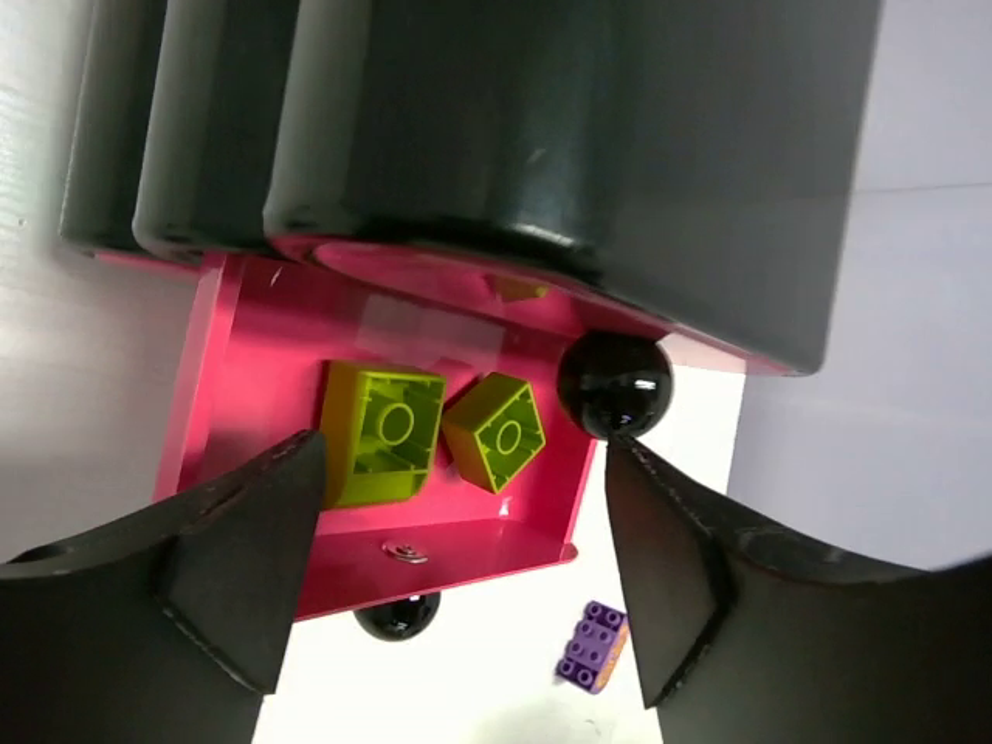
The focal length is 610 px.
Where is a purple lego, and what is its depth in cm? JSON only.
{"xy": [592, 644], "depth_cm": 45.6}
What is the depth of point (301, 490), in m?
0.132
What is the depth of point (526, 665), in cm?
42.2
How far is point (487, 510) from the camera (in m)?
0.257
